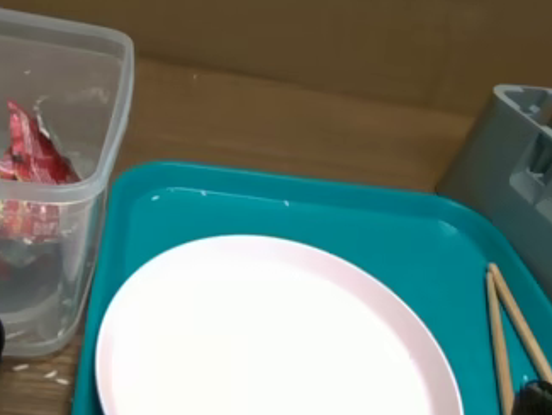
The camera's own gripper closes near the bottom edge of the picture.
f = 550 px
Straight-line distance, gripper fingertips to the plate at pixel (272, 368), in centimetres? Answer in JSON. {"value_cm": 20.6}
